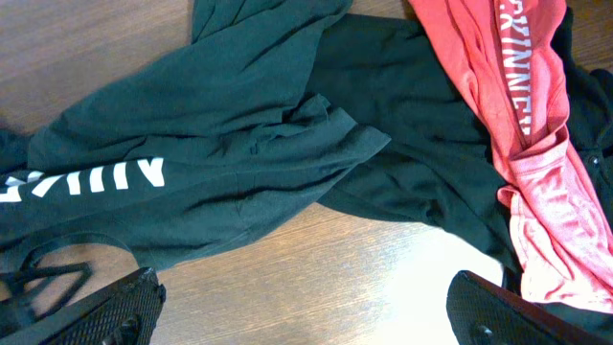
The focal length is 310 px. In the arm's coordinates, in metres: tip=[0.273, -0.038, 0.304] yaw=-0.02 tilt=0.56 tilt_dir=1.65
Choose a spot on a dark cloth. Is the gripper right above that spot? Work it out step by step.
Dark cloth: pixel (201, 147)
Spot straight below the gripper: (319, 229)
Gap right in the image ~ -0.154 m
Gap up in the image ~ 0.107 m
Image right, in the arm's axes = (cos(yaw), sin(yaw)) = (cos(-0.02), sin(-0.02)) = (1.000, -0.020)
Image up, in the arm's axes = (-sin(yaw), cos(yaw)) = (0.020, 1.000)
Move = gap right * image right + gap up * image up = -0.154 * (1.000, -0.020) + 0.107 * (0.020, 1.000) = (-0.152, 0.110) m
Target = tip + move = (0.273, -0.038) + (-0.152, 0.110) = (0.121, 0.072) m
Length of the move = sqrt((-0.152)**2 + 0.110**2) = 0.188 m
Lined up (within 0.02 m)? 0.188 >= 0.02, so no
